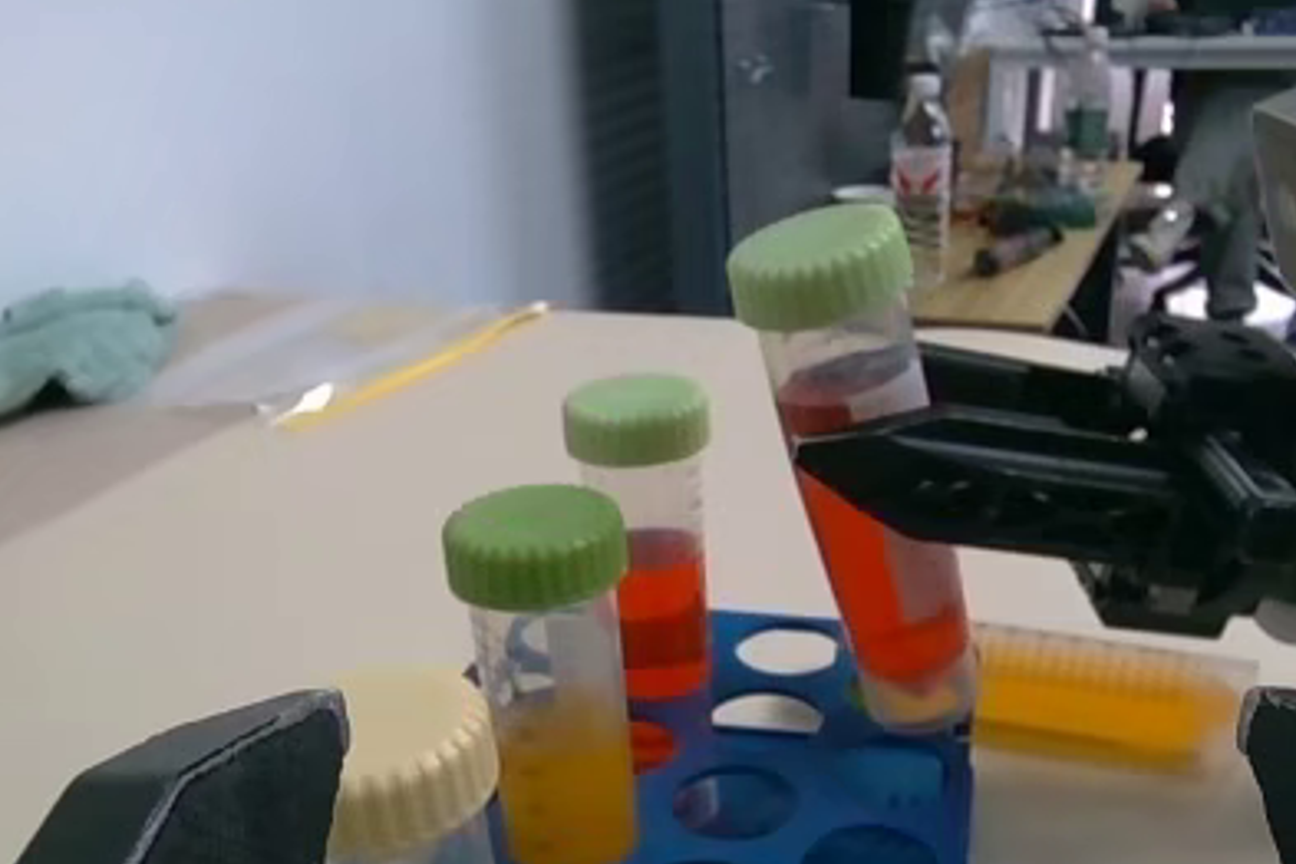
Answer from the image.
**Question:** The green cap near (822, 268) — how wide is it in reality?
**Answer:** 3.4 cm.

**Question:** the depth at the green cap near (822, 268)?
**Answer:** 24.3 cm.

